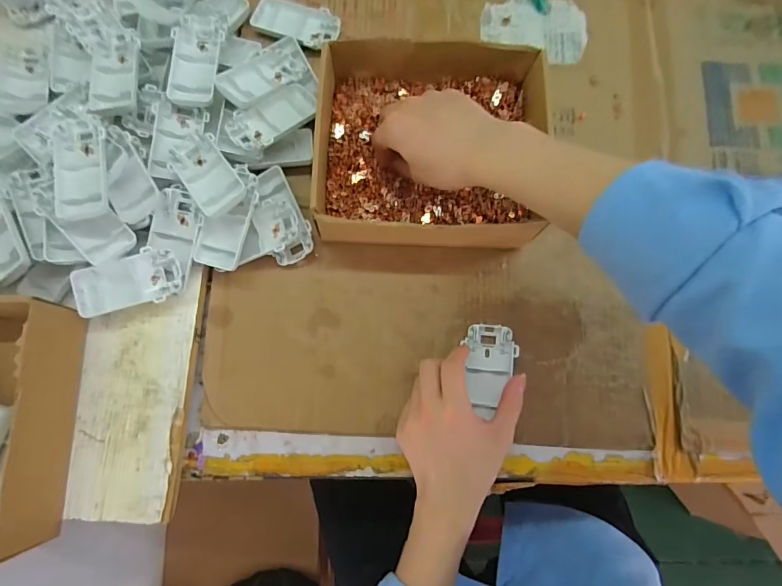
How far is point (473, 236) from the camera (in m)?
0.378
